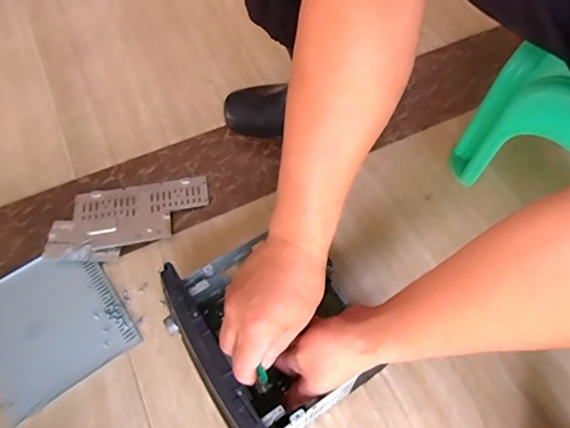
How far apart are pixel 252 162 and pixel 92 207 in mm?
227

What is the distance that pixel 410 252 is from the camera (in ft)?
1.932

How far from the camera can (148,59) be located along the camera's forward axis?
0.825 meters

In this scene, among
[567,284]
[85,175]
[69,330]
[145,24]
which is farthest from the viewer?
[145,24]

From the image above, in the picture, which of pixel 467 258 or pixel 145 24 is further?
pixel 145 24

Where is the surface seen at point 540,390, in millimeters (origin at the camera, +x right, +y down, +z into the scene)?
(302, 209, 497)

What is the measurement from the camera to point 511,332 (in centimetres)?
27.4

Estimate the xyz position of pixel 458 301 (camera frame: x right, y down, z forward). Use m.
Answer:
(0.123, 0.062, 0.302)

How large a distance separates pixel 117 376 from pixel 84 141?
1.216 ft

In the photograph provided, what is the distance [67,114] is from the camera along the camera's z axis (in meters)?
0.747

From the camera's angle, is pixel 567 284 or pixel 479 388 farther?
pixel 479 388

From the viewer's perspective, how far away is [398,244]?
1.952ft

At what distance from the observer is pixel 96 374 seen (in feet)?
1.770

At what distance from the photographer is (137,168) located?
687 millimetres

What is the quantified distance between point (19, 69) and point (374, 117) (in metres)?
0.723

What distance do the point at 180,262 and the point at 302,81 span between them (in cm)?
34.7

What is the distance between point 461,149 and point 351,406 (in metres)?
0.398

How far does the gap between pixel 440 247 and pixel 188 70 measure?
528 millimetres

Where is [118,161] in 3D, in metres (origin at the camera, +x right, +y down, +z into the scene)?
(-0.247, -0.079, 0.698)

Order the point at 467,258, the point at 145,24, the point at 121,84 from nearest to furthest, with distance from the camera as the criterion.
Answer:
the point at 467,258, the point at 121,84, the point at 145,24

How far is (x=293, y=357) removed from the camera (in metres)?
0.413

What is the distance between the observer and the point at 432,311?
0.319 metres

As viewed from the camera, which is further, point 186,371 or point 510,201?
point 510,201
